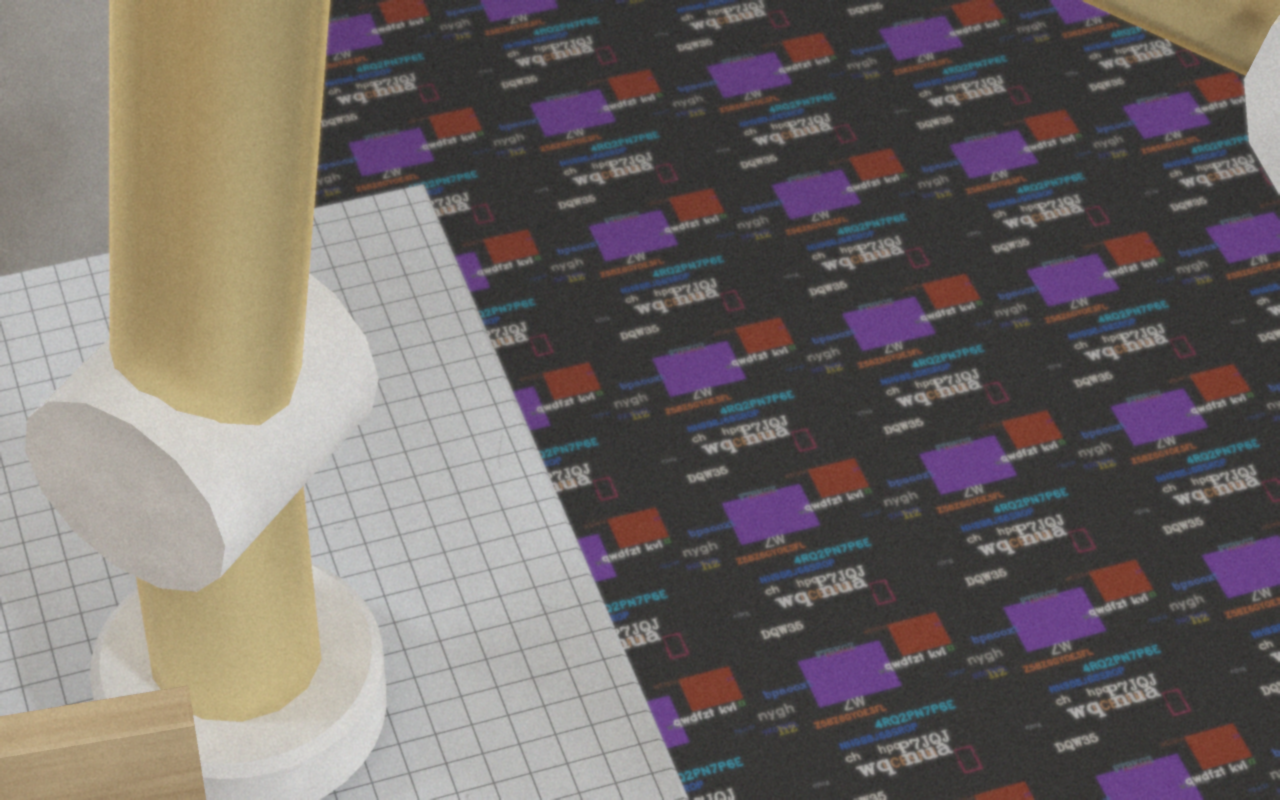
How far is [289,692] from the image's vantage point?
113.2 cm

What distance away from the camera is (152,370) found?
3.264 ft

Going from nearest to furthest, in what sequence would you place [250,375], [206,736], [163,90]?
[163,90]
[250,375]
[206,736]

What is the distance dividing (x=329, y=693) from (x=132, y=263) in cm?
23.8

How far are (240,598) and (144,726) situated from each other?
27.2 centimetres

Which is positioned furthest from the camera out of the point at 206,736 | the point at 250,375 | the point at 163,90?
the point at 206,736

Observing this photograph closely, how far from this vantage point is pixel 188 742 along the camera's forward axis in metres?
0.82

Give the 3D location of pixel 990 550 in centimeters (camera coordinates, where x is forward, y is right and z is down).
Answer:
(219.2, 25.2, 10.8)

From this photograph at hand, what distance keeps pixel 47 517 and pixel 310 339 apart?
252 millimetres

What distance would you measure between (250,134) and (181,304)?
79mm

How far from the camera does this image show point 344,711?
1134 mm

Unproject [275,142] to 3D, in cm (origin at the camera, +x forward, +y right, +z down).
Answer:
(91.6, -11.0, -7.7)

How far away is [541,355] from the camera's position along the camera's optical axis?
2.32 meters

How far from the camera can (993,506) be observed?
7.289 feet

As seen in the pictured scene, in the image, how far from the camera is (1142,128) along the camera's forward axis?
8.243ft

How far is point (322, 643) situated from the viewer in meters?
1.16

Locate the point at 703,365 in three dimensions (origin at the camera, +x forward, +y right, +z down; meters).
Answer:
(2.318, 0.048, -0.026)

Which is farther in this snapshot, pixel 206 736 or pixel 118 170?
pixel 206 736

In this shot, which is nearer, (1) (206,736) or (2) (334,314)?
(2) (334,314)

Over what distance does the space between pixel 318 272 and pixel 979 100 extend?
4.188 ft

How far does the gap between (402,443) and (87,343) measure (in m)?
0.15

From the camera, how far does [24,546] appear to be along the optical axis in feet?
4.05
